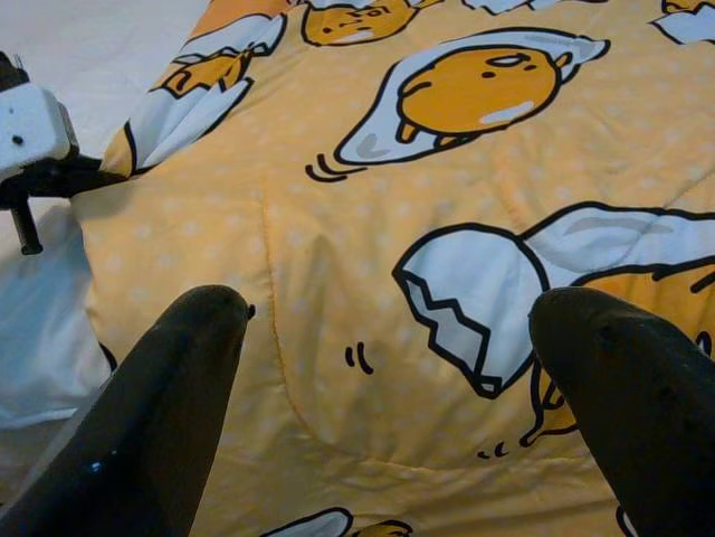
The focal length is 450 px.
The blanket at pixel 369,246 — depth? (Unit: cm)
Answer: Roughly 30.1 centimeters.
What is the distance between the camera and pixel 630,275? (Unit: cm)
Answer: Depth: 28.3 centimeters.
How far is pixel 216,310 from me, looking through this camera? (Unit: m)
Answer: It's 0.088 meters away.
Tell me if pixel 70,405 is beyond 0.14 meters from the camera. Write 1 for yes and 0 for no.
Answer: 1
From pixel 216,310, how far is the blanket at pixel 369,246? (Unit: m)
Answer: approx 0.217 meters
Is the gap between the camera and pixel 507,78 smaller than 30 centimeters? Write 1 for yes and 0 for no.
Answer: 0
